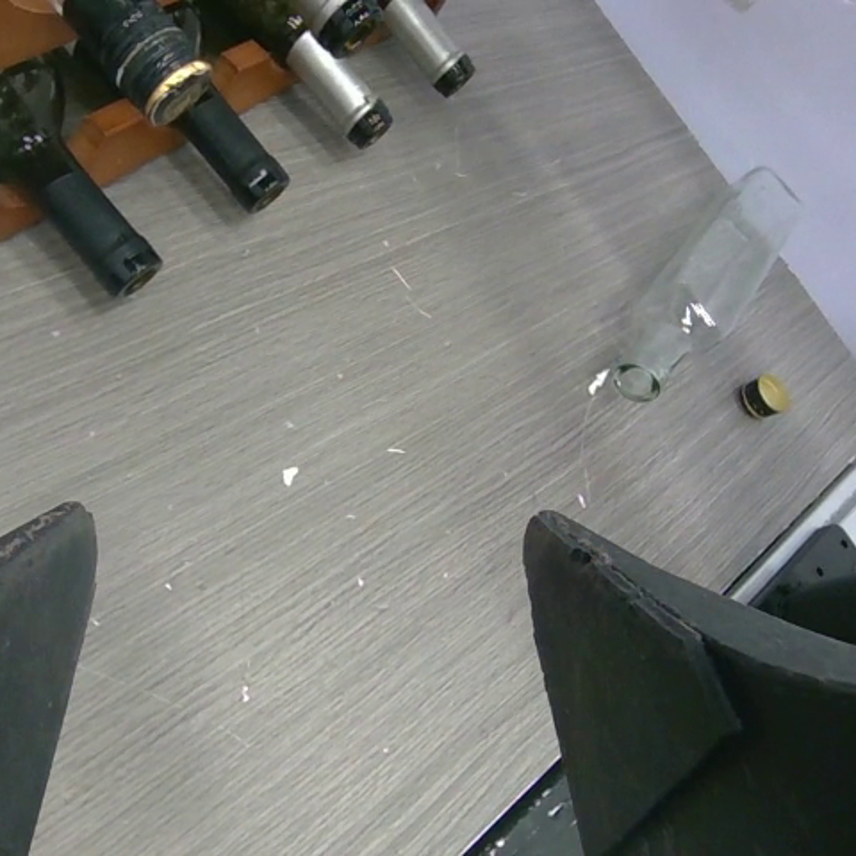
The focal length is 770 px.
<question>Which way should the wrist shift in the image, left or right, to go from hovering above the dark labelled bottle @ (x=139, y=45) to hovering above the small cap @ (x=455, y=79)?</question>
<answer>right</answer>
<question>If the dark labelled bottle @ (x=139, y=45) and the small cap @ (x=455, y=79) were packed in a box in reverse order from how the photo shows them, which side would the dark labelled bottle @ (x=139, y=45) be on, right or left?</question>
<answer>right</answer>
